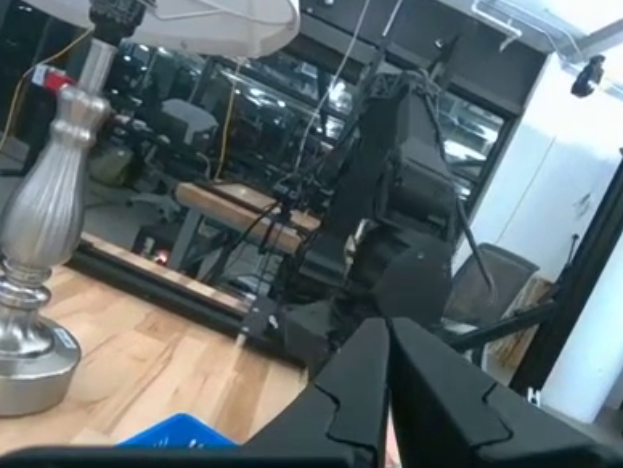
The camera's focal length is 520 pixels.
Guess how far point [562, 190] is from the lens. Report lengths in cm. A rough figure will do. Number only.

414

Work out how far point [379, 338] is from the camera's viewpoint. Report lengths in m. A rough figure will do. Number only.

0.09

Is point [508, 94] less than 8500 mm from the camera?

Yep

